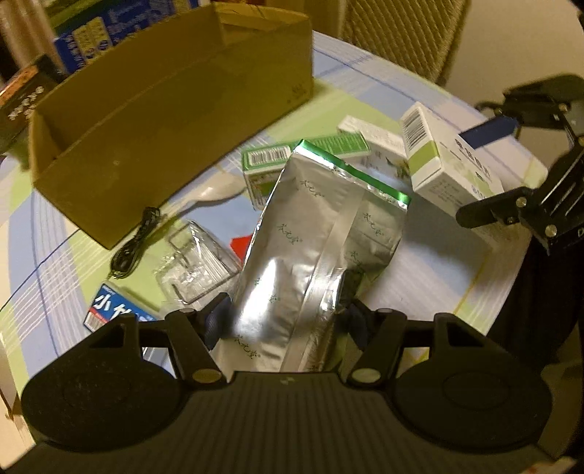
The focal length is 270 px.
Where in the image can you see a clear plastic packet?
[197,263]

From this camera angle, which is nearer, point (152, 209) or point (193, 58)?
point (152, 209)

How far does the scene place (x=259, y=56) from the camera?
26.5cm

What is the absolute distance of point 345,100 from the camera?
382mm

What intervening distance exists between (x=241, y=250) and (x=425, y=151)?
189 millimetres

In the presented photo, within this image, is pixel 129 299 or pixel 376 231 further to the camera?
pixel 129 299

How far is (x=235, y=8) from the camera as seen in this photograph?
0.30 metres

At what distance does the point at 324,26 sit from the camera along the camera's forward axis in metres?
0.94

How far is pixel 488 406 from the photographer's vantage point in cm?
4.0

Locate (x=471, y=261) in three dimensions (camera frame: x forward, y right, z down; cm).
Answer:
(25.0, 20.1, 3.2)

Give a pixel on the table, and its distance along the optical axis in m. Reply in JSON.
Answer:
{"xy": [419, 291], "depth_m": 0.239}

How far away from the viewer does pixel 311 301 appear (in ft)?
0.43

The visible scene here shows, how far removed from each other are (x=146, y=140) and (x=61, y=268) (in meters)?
0.23

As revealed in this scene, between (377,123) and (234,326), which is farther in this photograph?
(377,123)

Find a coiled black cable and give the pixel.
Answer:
(134, 248)

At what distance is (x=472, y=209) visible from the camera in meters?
0.14

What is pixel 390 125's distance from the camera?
13.80 inches

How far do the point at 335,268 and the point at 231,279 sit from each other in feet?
0.50

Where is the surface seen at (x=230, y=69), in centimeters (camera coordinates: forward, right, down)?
(24.9, -6.1, -17.5)

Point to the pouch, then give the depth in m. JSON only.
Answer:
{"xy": [317, 248], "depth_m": 0.134}

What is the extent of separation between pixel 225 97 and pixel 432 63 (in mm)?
795
